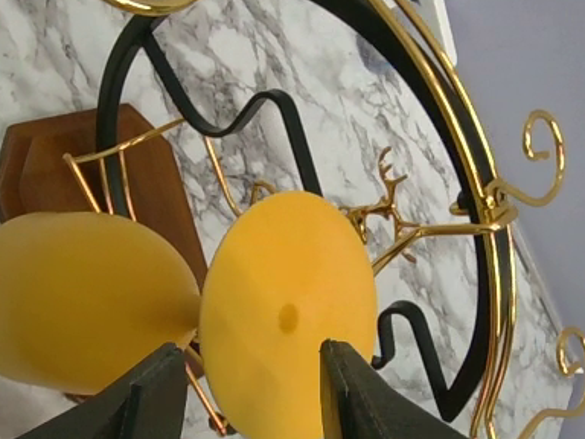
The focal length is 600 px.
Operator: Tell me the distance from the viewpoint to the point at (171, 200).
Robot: 17.7 inches
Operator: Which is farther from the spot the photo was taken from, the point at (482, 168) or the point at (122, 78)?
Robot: the point at (122, 78)
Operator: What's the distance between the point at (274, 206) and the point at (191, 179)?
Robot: 12.8 inches
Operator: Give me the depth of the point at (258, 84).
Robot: 21.4 inches
